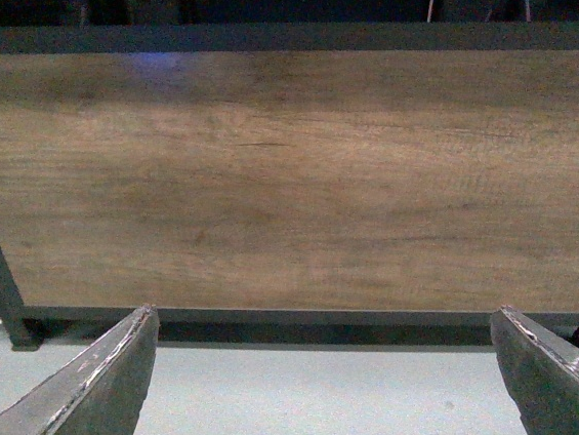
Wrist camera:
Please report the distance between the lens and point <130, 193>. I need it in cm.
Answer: 56
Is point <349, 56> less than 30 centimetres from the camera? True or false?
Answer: False.
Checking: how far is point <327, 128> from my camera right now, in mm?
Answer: 508
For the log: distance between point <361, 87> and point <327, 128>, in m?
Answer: 0.06
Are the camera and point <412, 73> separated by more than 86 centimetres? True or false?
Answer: False.
